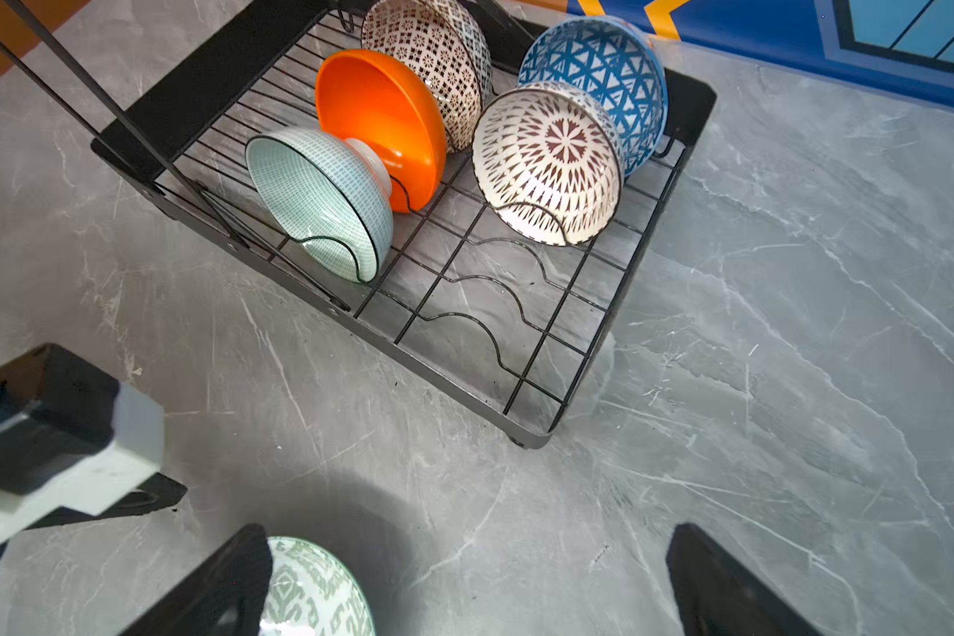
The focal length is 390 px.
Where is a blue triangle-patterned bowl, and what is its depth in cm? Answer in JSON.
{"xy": [595, 52], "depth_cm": 27.8}
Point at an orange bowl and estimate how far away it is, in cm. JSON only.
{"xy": [374, 101], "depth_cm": 31.2}
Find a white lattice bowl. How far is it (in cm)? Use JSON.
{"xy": [545, 135], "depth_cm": 30.5}
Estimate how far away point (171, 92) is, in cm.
33.3
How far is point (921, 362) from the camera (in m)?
0.282
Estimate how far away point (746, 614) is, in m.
0.071
